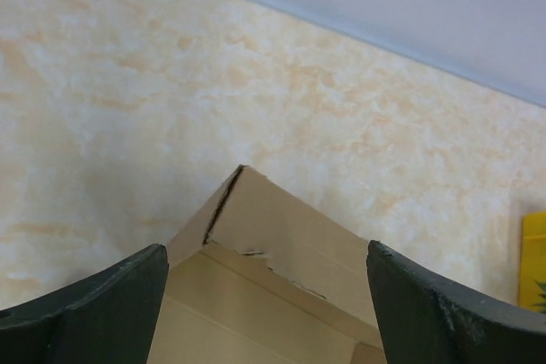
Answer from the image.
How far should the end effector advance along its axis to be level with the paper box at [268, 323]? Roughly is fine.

7 cm

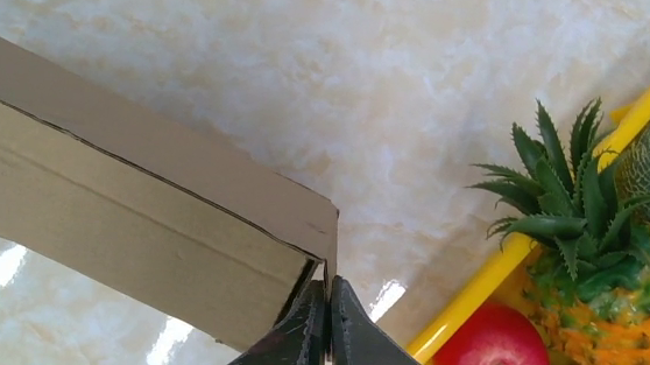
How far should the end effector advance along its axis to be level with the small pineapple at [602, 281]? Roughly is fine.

6 cm

